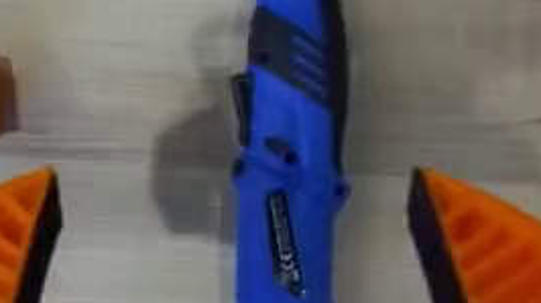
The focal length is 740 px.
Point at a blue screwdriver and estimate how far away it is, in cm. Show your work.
Position in the image: (289, 88)
Opposite edges: (236, 191), (348, 189)
Size in the image = √((348 − 236)² + (191 − 189)²) = 112 px
True size ≈ 5.3 cm
Depth = focal length × true size ÷ size in the image = 740 × 5.3 ÷ 112 = 35.0 cm
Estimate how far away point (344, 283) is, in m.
0.385
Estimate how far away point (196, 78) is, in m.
0.376
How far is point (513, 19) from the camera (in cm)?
36.7
